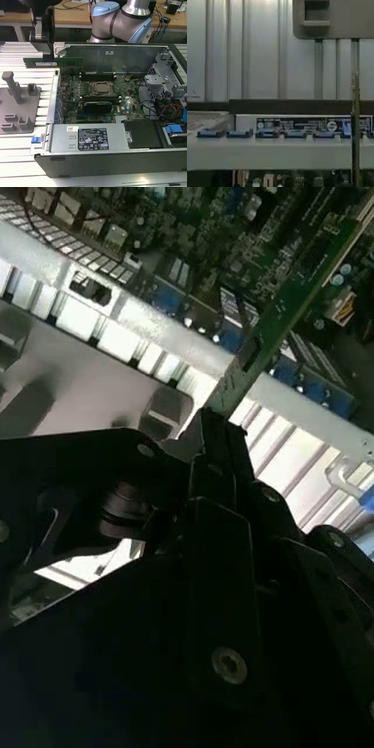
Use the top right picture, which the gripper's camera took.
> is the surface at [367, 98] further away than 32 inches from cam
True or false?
false
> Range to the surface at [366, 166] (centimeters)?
25.2 centimeters
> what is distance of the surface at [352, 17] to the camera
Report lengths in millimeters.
406 millimeters
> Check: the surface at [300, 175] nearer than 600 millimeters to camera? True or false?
true
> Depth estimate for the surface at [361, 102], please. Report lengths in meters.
0.403 meters
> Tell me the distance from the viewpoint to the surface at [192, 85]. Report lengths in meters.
0.435 meters
